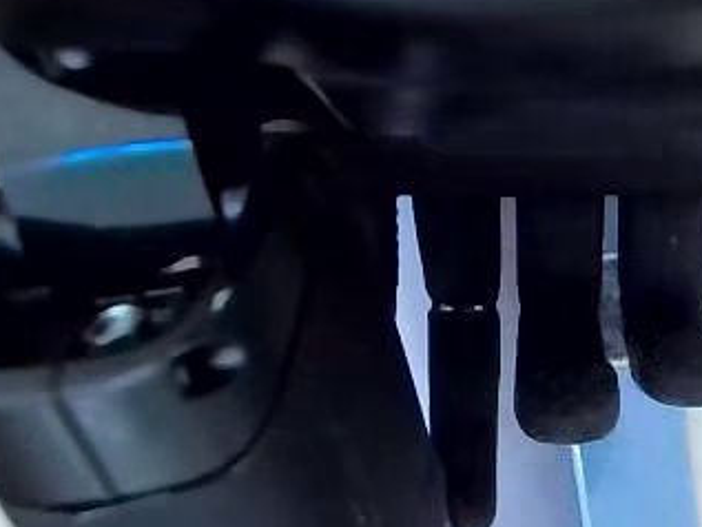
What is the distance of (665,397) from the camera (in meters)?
0.114

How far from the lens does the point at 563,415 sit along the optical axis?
4.55 inches

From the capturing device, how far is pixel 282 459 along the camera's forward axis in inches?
2.01

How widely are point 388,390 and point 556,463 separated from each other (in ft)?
0.293

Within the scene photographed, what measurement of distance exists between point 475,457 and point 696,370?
0.042m

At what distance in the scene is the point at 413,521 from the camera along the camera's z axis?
0.066 metres

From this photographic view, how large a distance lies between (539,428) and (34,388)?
3.66 inches

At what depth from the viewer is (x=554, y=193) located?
0.099m

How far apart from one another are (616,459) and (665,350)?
3.6cm

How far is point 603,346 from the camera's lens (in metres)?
0.120

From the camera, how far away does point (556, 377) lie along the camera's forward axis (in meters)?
0.116

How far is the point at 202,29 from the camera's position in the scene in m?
0.049

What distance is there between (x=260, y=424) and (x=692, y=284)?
3.63 inches

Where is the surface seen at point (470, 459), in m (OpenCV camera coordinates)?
(0.021, 0.035, 0.115)

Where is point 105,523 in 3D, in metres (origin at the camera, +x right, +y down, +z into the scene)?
(-0.018, 0.019, 0.050)

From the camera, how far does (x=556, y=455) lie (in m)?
0.137

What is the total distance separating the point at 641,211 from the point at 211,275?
8.5 cm

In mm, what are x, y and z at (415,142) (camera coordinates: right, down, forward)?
(6, -11, 68)
